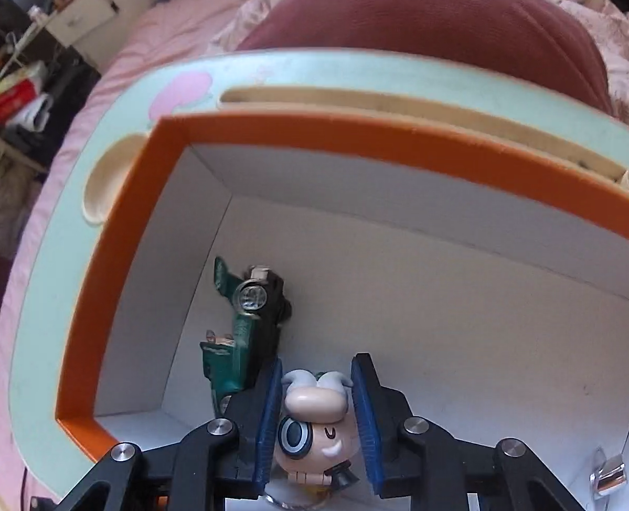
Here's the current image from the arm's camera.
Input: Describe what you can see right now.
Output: Your dark gripper jaws are on either side of a small cartoon figure in a white-lined box with an orange rim, with a green toy vehicle nearby and a light green tray-like surface underneath.
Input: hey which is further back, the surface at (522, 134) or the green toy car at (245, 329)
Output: the surface at (522, 134)
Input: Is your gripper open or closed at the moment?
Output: Your gripper is open, with its jaws apart on either side of the small figure.
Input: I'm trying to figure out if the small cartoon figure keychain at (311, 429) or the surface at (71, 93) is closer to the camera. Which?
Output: the small cartoon figure keychain at (311, 429)
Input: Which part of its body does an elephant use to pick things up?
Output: An elephant uses its trunk to pick things up.
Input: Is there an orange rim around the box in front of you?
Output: Yes, there is.
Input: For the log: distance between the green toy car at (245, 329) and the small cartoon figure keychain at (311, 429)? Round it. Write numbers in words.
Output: four centimetres
